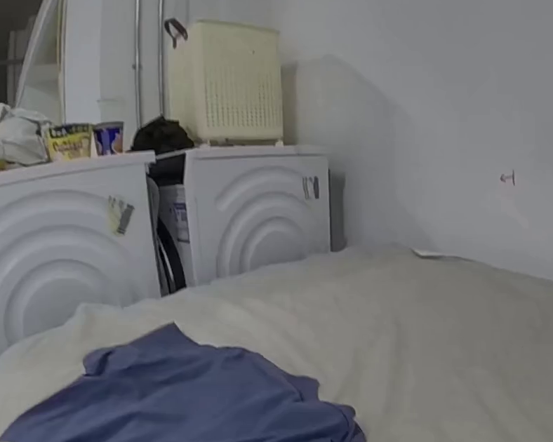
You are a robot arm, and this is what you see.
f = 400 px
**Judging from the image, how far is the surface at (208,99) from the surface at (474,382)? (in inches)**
48.3

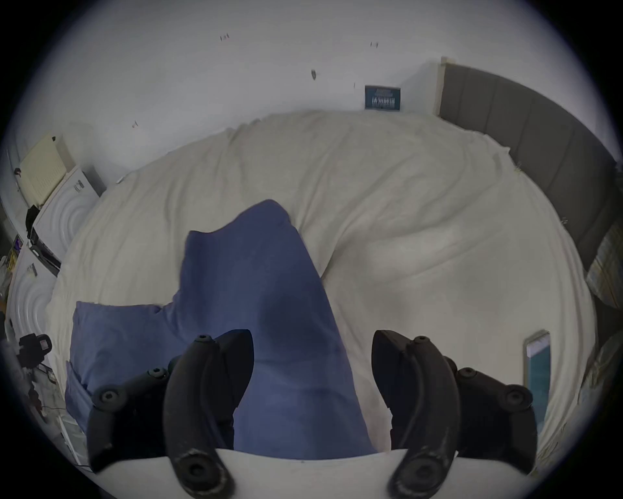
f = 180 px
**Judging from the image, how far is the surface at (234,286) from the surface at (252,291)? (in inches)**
1.6

